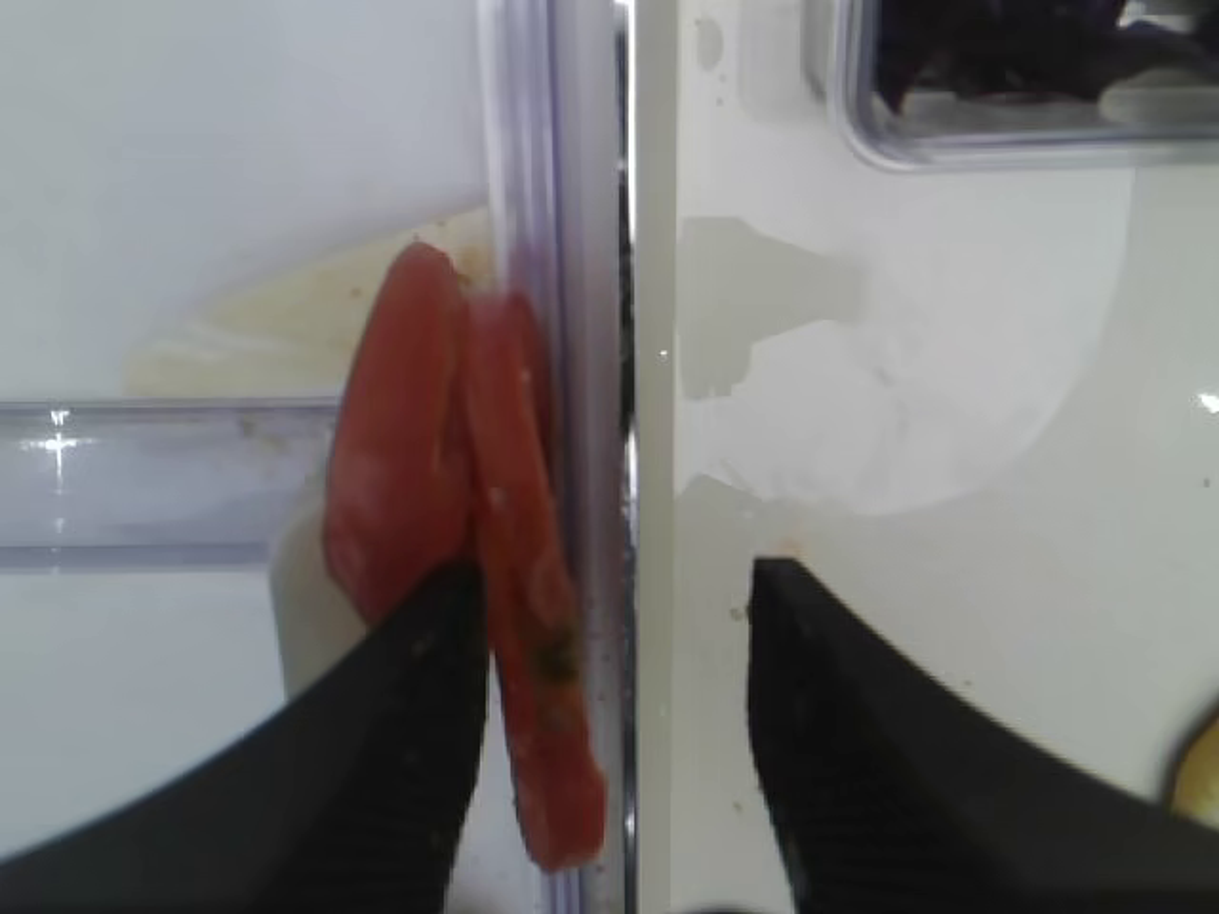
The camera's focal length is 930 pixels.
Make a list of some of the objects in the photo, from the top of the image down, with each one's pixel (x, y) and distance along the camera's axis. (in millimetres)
- clear plastic container: [1162, 115]; 149 mm
- clear plastic container: [204, 204]; 166 mm

